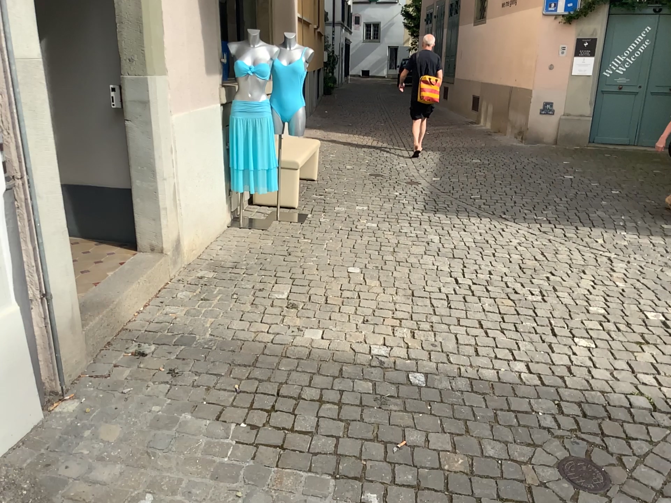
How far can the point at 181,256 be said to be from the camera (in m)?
3.71

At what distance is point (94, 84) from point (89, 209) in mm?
831

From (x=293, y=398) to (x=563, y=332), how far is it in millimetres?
1700

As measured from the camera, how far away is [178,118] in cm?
357

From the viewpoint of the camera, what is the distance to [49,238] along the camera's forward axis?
222 cm

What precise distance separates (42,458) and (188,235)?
202cm

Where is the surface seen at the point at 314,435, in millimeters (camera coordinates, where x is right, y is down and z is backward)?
(-62, 733, -2229)

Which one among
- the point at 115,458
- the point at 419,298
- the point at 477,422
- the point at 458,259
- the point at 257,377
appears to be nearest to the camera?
the point at 115,458

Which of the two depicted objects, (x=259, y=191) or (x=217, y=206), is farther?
(x=259, y=191)

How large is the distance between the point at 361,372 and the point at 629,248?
3.36m

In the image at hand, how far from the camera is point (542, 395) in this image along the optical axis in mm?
2596

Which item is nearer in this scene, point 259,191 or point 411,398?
point 411,398

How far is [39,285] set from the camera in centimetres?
217

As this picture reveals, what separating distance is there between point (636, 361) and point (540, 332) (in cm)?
50

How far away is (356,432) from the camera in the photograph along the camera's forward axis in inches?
89.1

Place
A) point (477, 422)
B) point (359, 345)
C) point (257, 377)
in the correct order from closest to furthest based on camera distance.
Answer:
point (477, 422)
point (257, 377)
point (359, 345)

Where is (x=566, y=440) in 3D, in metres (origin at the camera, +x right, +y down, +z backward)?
(0.98, 0.78, -2.31)

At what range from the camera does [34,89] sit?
6.87 feet

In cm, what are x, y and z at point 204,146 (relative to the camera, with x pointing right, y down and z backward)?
(-91, -76, -405)

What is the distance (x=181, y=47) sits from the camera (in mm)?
3551

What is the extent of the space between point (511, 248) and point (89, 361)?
3.38 meters

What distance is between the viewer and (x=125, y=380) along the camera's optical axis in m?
2.49

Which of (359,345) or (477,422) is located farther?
(359,345)
